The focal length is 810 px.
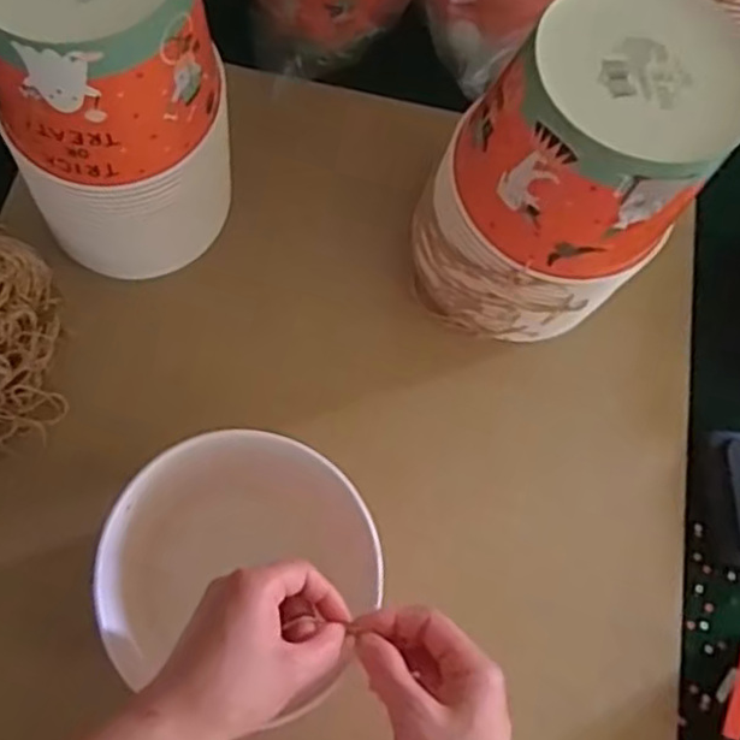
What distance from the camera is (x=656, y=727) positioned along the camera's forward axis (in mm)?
623

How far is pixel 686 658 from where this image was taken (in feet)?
2.135

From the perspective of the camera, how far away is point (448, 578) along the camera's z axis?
2.112 ft

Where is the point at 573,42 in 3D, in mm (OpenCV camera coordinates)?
(117, -190, 465)

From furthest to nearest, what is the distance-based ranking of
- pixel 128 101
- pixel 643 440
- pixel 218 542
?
pixel 643 440
pixel 218 542
pixel 128 101

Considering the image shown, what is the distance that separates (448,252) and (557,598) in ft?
0.872

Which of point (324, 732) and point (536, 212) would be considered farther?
point (324, 732)

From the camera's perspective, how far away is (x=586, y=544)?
0.648 m

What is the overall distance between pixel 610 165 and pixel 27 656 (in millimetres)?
537

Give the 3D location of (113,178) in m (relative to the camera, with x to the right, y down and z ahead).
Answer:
(-0.167, -0.124, 0.498)

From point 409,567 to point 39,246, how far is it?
39.0 centimetres

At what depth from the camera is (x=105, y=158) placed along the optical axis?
476 mm

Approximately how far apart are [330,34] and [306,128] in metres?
0.089

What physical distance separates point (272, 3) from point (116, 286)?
29.2 centimetres

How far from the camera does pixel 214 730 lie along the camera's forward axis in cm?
40.4

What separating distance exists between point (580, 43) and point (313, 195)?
35.6cm

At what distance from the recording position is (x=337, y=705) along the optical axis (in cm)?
60.3

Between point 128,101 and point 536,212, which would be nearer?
point 128,101

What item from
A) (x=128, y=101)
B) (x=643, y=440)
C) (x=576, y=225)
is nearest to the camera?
(x=128, y=101)

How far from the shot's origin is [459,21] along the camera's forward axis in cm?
71.0

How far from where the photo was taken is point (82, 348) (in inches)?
25.69

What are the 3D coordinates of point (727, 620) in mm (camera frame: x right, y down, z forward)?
(254, 176, 656)
